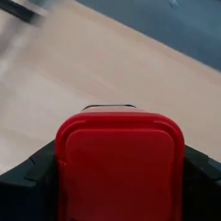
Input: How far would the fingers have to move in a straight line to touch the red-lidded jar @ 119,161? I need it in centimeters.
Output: About 3.7 cm
